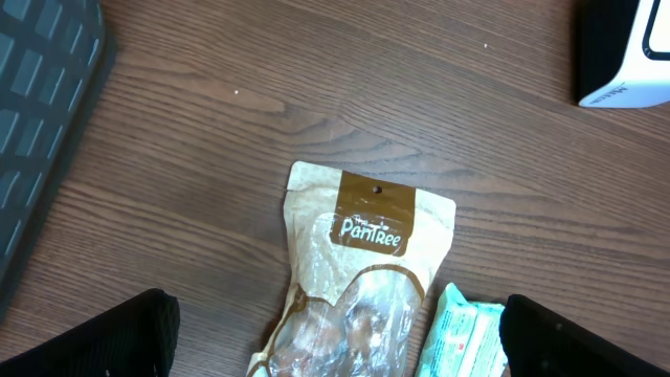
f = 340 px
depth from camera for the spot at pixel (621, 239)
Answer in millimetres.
335
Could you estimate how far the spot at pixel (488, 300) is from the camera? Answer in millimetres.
319
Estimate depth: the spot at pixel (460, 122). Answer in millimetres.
322
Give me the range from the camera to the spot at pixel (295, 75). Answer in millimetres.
307
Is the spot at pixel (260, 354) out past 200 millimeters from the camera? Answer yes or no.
yes
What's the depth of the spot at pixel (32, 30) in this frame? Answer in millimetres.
186
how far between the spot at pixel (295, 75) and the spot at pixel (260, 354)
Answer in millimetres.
239
